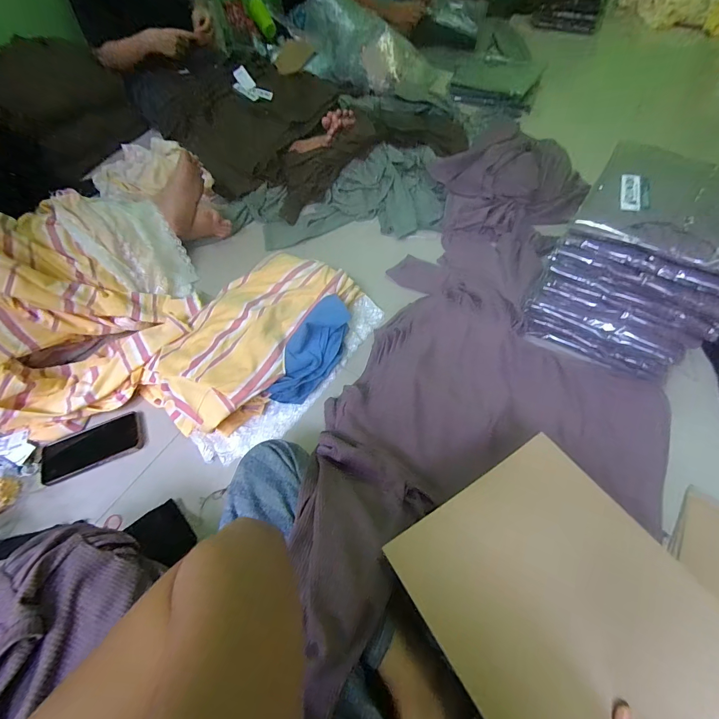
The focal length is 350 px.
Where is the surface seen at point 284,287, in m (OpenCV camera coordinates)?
(-0.155, -0.149, 0.737)

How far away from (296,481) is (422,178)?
896 millimetres

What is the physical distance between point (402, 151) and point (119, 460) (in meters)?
1.068

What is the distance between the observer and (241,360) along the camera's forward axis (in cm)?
62.1

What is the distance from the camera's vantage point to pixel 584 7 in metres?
1.586

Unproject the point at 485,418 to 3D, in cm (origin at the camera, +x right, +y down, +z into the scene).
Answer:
(22.0, 10.3, 62.0)

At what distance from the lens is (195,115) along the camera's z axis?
1094 millimetres

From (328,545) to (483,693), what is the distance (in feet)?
0.675

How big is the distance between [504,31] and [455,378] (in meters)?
1.911

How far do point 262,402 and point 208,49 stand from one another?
1224 mm

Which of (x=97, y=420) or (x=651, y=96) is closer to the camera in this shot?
(x=97, y=420)

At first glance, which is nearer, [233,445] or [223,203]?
[233,445]

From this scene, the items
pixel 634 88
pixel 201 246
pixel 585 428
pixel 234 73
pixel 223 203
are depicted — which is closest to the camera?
pixel 585 428

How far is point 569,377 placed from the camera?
660mm

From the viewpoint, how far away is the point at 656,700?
0.328m

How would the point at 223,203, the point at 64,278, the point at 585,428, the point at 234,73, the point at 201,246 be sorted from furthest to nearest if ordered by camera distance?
1. the point at 234,73
2. the point at 223,203
3. the point at 201,246
4. the point at 64,278
5. the point at 585,428

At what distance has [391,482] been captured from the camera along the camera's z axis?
52.3cm

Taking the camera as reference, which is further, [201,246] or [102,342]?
[201,246]

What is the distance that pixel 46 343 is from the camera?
26.58 inches

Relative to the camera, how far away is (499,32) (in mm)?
1629

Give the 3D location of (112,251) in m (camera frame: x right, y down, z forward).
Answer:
(-0.535, -0.234, 0.767)

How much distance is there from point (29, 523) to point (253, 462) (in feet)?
1.323

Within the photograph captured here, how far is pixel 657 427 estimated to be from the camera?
2.009 feet
